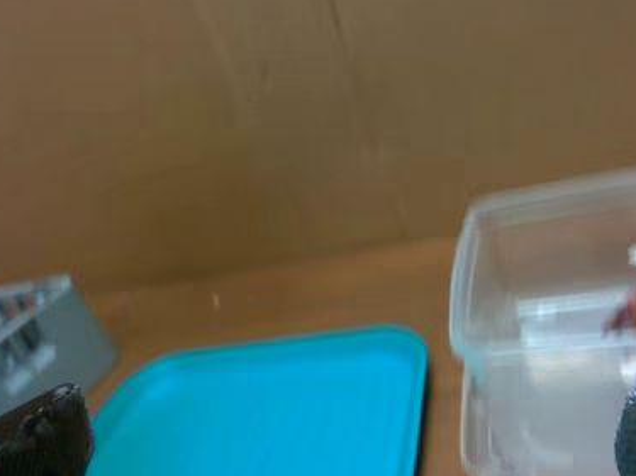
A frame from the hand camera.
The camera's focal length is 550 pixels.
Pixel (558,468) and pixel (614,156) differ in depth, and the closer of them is pixel (558,468).
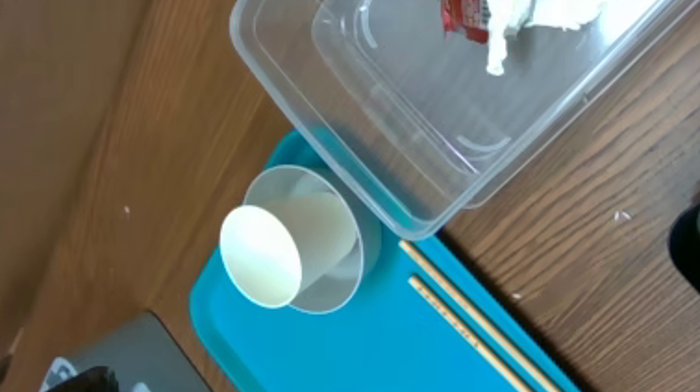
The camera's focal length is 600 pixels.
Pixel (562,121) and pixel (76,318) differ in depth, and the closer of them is pixel (562,121).
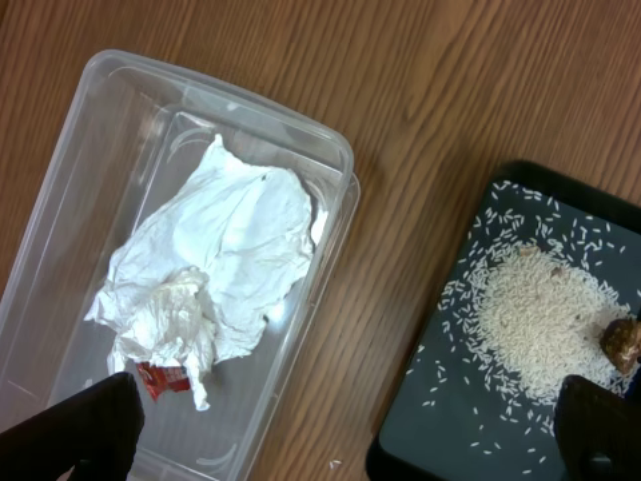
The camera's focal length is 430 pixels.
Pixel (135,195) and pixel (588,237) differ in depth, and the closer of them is pixel (588,237).
